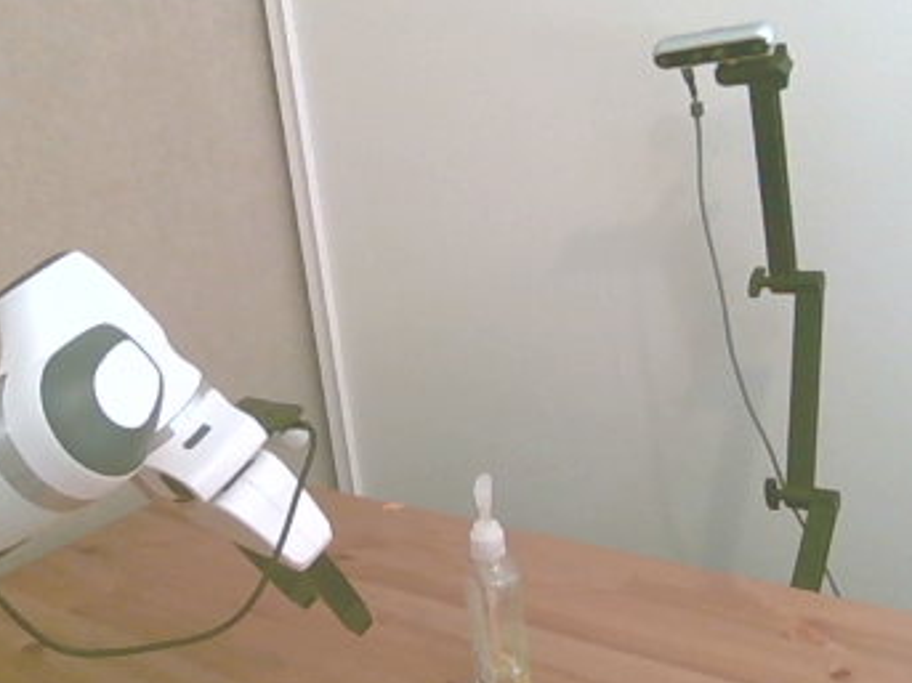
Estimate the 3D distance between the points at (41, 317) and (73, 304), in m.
0.022
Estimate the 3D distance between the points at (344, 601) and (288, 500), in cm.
11.9
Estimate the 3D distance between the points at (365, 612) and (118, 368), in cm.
27.7
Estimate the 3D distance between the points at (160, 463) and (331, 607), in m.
0.167
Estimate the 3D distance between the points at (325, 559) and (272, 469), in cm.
9.6
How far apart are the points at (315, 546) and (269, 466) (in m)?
0.062
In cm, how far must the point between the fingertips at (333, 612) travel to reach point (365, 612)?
4.9
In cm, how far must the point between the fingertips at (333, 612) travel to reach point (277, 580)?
5.4
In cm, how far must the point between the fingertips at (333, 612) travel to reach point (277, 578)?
5.4
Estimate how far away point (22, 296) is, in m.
0.659
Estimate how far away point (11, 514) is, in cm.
62.7
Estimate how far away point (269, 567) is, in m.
0.836
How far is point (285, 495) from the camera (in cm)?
69.0
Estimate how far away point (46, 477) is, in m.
0.604
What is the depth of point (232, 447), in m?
0.683
